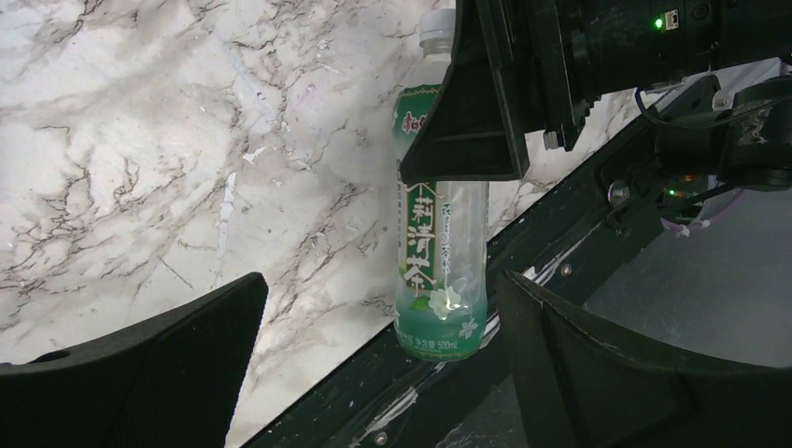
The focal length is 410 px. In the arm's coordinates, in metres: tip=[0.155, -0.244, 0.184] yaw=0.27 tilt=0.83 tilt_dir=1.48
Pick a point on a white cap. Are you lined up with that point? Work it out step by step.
White cap: at (438, 21)
Going straight down, the gripper lands at: (307, 228)
Error right in the picture ≈ 0.071 m
Error up in the picture ≈ 0.135 m
Picture right, in the arm's axes = (cos(yaw), sin(yaw)) = (cos(0.27), sin(0.27)) = (0.964, 0.267)
Picture up, in the arm's axes = (-sin(yaw), cos(yaw)) = (-0.267, 0.964)
Move = error right × picture right + error up × picture up = 0.071 × (0.964, 0.267) + 0.135 × (-0.267, 0.964) = (0.032, 0.149) m
New position = tip + move = (0.155, -0.244) + (0.032, 0.149) = (0.187, -0.095) m
Distance to move = √(0.032² + 0.149²) = 0.152 m
Lined up (within 0.02 m)? 0.152 ≥ 0.02, so no
